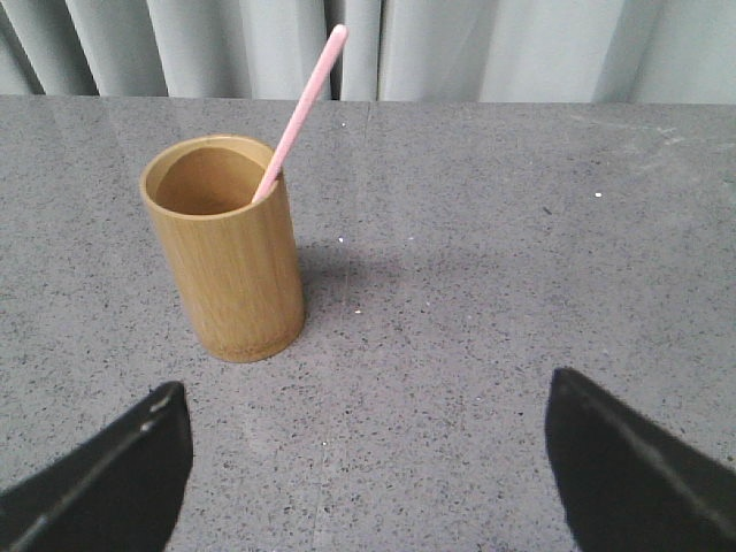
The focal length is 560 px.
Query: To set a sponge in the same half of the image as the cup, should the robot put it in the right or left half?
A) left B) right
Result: A)
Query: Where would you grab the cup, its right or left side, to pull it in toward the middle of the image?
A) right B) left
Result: A)
